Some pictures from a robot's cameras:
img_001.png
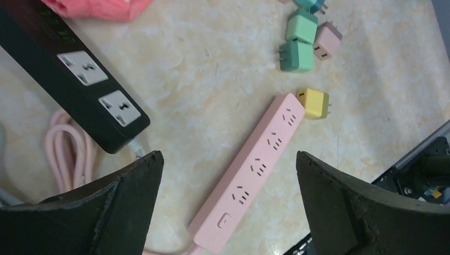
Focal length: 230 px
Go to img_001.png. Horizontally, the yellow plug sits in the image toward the right.
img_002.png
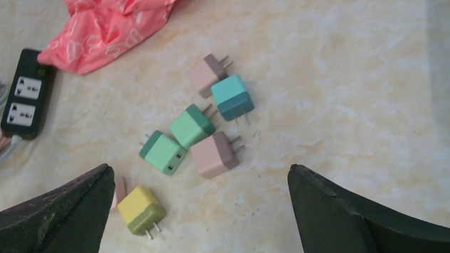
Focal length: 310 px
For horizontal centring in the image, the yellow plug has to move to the right.
